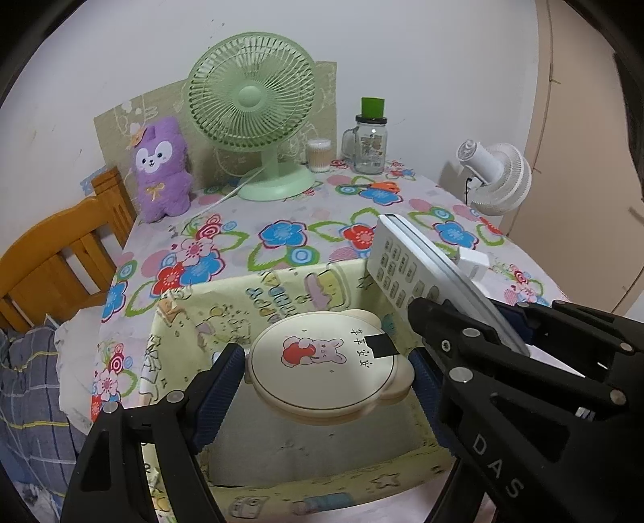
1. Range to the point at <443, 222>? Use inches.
I'd estimate 15.7 inches.
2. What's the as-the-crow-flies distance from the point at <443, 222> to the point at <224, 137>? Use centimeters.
Approximately 40.2 centimeters.
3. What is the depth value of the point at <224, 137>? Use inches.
Its depth is about 13.0 inches.
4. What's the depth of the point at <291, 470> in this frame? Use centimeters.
15.4 centimeters from the camera.
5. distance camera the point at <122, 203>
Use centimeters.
Looks like 41.2 centimeters.
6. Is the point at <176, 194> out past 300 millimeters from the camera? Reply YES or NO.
YES
